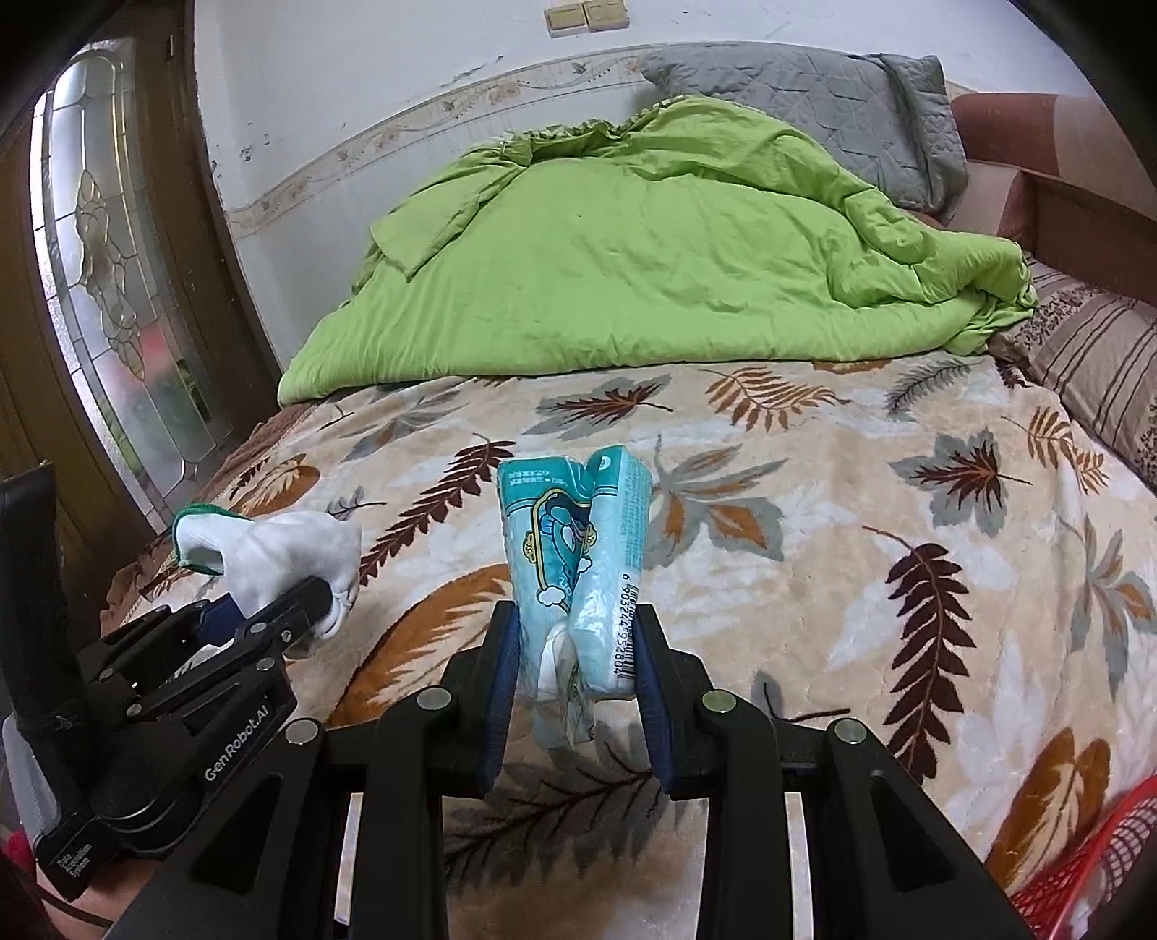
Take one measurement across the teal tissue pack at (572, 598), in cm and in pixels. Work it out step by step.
Real size ~ 3.3 cm
Endpoints: (515, 605), (638, 592)
Apparent size = sqrt((638 - 515)**2 + (605 - 592)**2) = 124 px
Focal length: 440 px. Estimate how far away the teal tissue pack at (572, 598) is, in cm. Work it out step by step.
Distance from the camera = focal length * real size / apparent size = 440 * 3.3 / 124 = 11.7 cm
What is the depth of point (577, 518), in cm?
12.8
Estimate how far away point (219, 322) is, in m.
0.815
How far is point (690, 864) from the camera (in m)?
0.129
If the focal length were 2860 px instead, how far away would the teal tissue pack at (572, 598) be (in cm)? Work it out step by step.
Distance from the camera = focal length * real size / apparent size = 2860 * 3.3 / 124 = 76.1 cm
